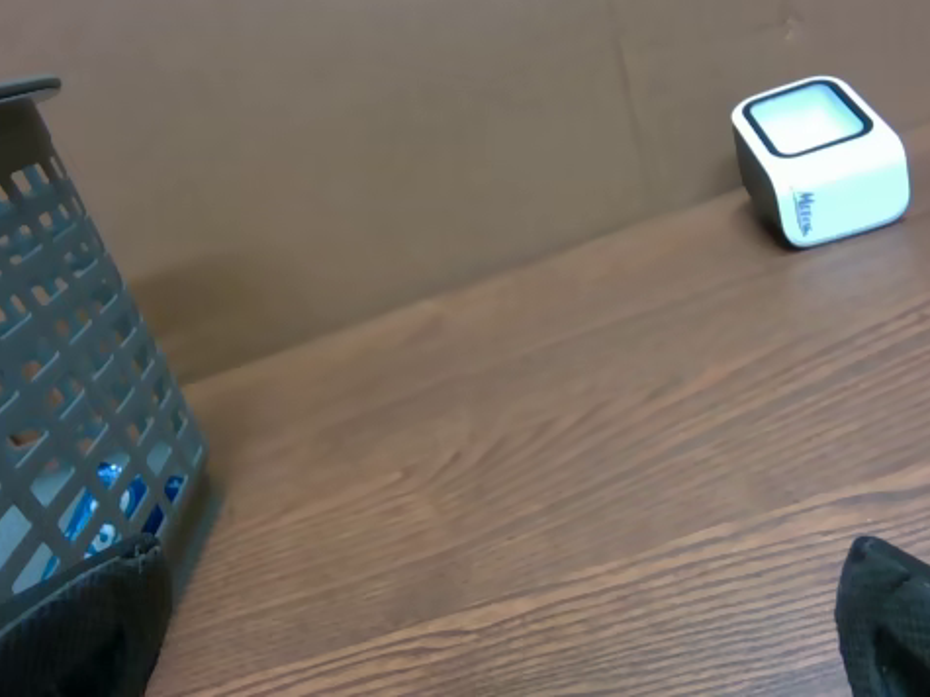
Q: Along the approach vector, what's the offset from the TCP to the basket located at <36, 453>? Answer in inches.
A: Roughly 6.4 in ahead of the tips.
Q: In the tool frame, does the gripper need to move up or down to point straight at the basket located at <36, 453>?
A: Move down.
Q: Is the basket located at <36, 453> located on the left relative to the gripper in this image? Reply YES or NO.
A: YES
